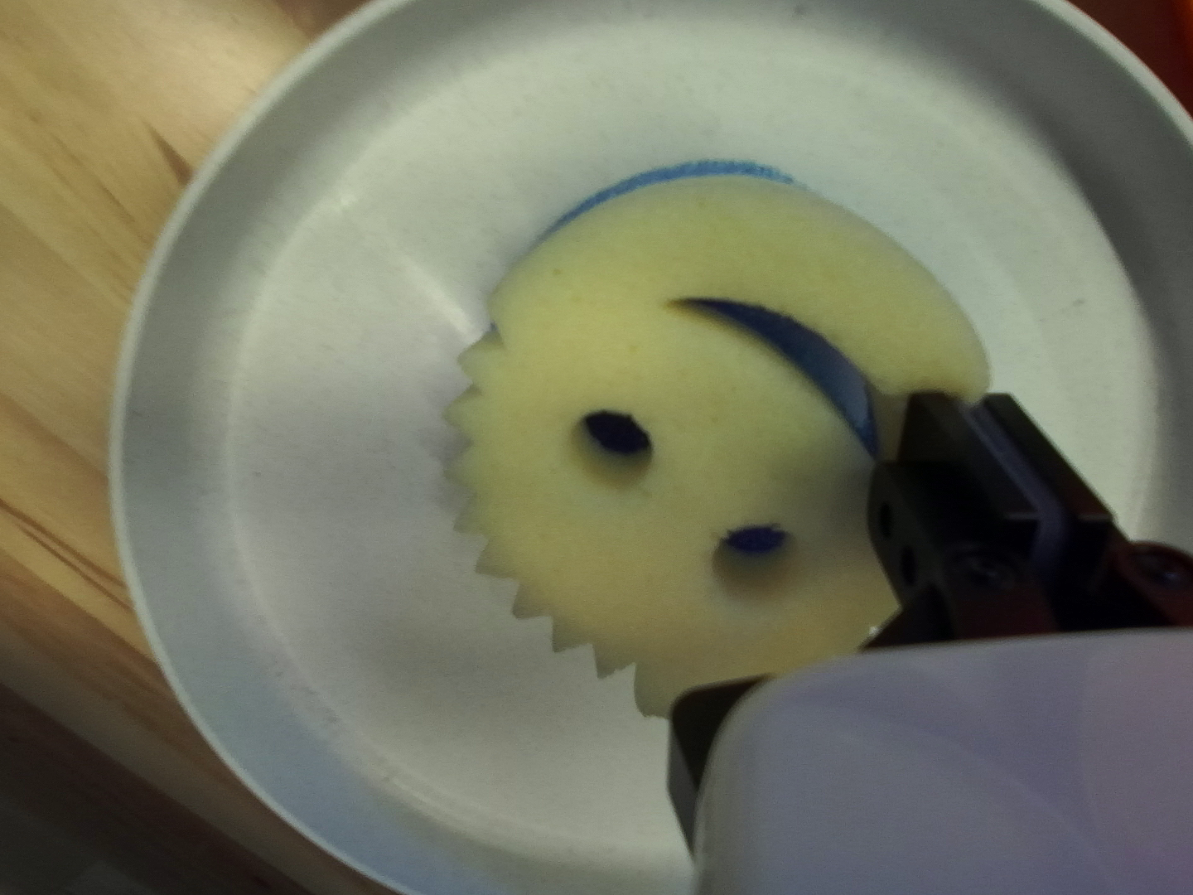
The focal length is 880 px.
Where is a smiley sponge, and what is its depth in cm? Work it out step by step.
Pixel: (705, 397)
Endpoints: (555, 640), (864, 220)
Apparent span = √((864 - 555)² + (640 - 220)²) = 521 px
True span ≈ 10.0 cm
Distance = focal length · true span / apparent span = 880 · 10.0 / 521 = 16.9 cm
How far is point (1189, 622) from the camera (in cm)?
10.2
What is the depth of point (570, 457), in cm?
16.7
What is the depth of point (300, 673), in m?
0.228
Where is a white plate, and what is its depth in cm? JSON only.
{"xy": [292, 430], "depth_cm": 19.9}
